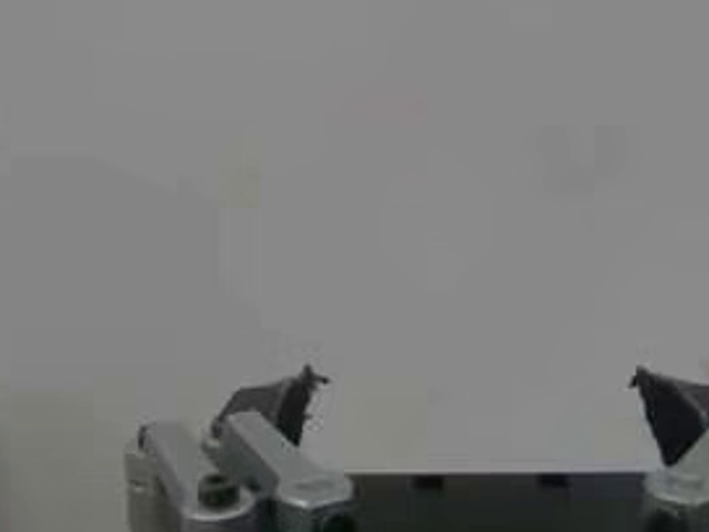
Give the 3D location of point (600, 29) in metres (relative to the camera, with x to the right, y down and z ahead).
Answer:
(0.187, -0.178, 0.627)

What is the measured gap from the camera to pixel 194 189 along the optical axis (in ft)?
2.260

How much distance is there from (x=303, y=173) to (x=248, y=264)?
0.085 metres

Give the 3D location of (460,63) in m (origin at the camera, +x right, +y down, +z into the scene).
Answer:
(0.081, -0.154, 0.644)

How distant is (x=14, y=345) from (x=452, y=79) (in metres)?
0.416

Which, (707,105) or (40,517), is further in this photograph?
(40,517)

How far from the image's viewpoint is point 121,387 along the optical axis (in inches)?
28.56

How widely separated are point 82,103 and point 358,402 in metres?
0.323

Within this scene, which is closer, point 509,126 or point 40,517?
point 509,126

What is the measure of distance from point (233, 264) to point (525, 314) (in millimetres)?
234

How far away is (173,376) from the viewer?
0.717 meters

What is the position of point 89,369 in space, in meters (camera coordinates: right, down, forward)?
(-0.213, 0.082, 0.727)

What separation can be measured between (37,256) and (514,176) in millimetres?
388

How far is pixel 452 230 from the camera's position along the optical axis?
66.6cm

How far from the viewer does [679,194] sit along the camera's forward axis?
641mm

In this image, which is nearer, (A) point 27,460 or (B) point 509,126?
(B) point 509,126

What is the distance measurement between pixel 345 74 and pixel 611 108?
20.5 centimetres

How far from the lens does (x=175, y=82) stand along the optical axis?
0.677 meters

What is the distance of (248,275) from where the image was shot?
0.694 m

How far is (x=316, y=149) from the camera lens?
67.0cm

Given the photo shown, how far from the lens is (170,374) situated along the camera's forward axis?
71.8 centimetres
